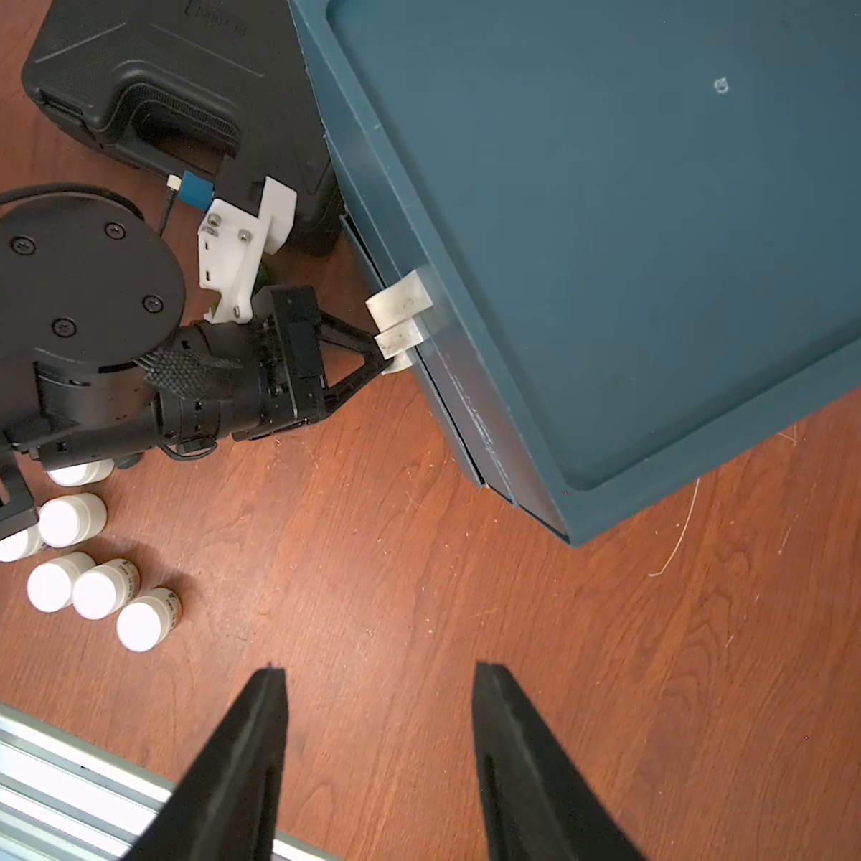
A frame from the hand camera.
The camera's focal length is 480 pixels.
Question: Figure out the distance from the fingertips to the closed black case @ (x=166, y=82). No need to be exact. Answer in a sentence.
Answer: It measures 37 centimetres.

